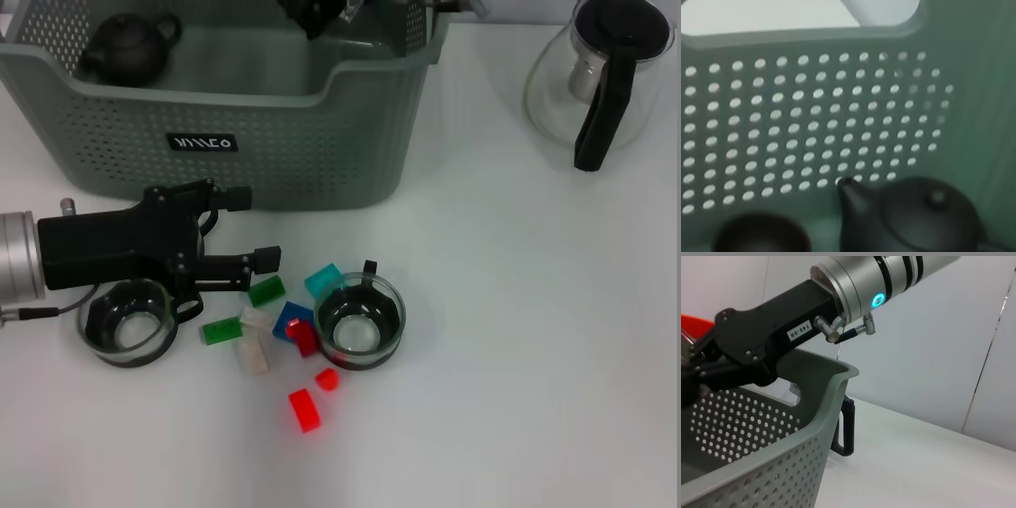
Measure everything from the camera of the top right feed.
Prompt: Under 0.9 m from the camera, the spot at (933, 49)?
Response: yep

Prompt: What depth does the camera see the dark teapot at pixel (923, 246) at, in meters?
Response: It's roughly 0.371 m from the lens.

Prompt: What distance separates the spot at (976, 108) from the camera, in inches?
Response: The depth is 15.7 in.

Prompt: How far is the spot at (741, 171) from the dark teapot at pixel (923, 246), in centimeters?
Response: Looks like 9.9 cm.

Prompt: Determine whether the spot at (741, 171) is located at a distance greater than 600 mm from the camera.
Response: nope

